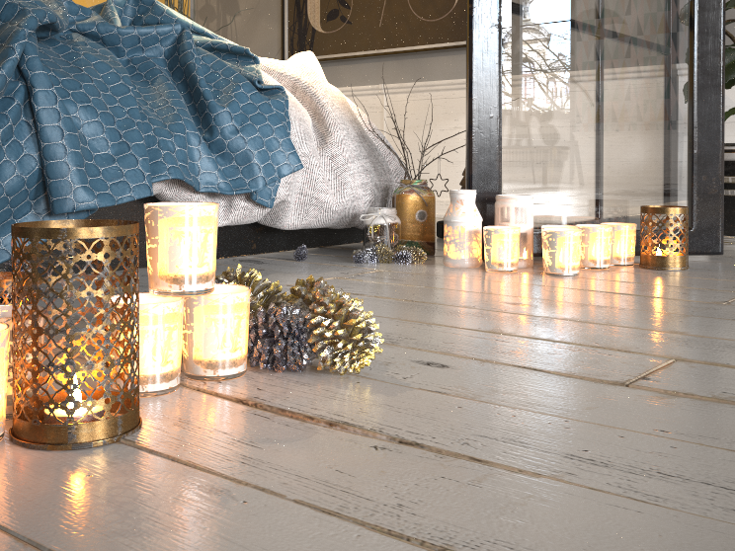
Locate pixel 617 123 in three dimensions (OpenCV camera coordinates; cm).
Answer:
(62, -37, 214)

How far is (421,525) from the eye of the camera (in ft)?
2.00

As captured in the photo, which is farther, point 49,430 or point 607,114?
point 607,114

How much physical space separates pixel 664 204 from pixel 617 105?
0.27 meters

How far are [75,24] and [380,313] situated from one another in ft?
3.62

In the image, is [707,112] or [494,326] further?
[707,112]

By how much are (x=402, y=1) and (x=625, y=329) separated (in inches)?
112

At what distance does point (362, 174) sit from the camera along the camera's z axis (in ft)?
7.48

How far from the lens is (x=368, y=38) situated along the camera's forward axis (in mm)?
3949

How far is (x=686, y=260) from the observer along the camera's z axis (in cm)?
199

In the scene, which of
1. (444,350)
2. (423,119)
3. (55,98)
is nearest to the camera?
(444,350)

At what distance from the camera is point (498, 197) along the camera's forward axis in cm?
200

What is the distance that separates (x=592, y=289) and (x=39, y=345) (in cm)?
113

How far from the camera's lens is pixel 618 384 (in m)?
0.99

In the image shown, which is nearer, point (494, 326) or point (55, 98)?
point (494, 326)

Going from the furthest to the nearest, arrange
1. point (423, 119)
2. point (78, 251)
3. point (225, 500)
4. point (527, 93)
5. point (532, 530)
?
1. point (423, 119)
2. point (527, 93)
3. point (78, 251)
4. point (225, 500)
5. point (532, 530)

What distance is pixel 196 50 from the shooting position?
2.03 metres

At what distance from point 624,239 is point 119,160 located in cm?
113

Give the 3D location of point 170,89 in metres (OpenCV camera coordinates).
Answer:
(-0.45, -0.42, 1.96)

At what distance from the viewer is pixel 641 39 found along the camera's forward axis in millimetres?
2118

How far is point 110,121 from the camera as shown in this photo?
173cm

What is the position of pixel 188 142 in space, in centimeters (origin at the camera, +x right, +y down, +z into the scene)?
(-39, -29, 188)

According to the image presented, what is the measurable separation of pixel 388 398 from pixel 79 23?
4.77 ft
